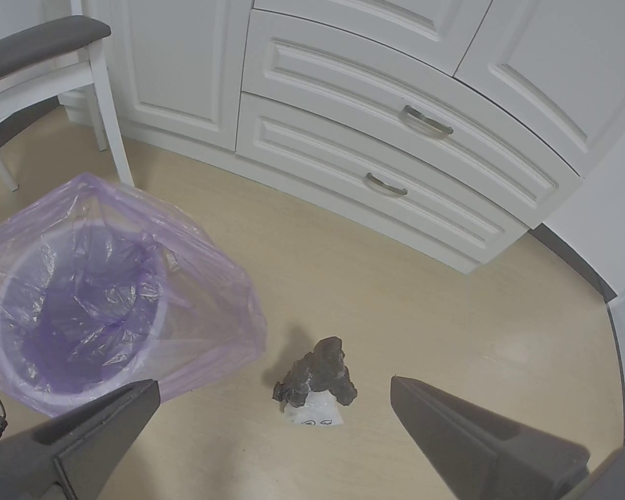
(1) Determine whether the surface at (341, 92) is positioned farther from the camera than the surface at (395, 340).
[A] Yes [B] No
Solution: B
(2) Work out how far the surface at (314, 302) is from the camera's viewpoint.
[A] 27.3 cm [B] 56.0 cm [C] 115.0 cm
Solution: B
(3) Any idea how far the surface at (341, 92) is from the surface at (314, 302)?
[A] 44.7 cm [B] 20.7 cm
Solution: A
(4) What depth would a depth sensor at the camera report for the surface at (161, 257)?
[A] 25.1 cm [B] 39.8 cm [C] 100.2 cm [D] 63.2 cm
Solution: A
(5) I want to know how far the surface at (320, 219) is from the camera.
[A] 71.2 cm [B] 34.9 cm [C] 145.2 cm
Solution: A
(6) The surface at (451, 355) closer than the surface at (451, 252)?
[A] Yes [B] No
Solution: A
